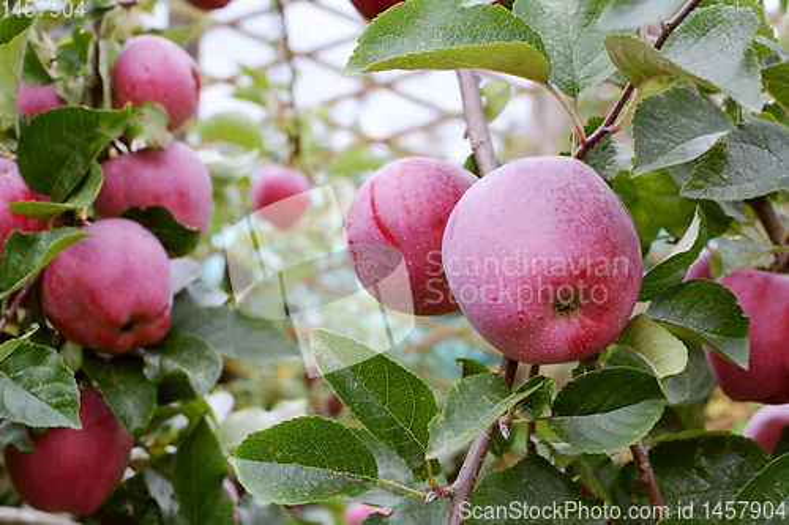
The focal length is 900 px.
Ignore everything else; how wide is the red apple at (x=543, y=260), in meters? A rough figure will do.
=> About 0.08m
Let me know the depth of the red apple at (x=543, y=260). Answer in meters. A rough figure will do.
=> About 0.33m
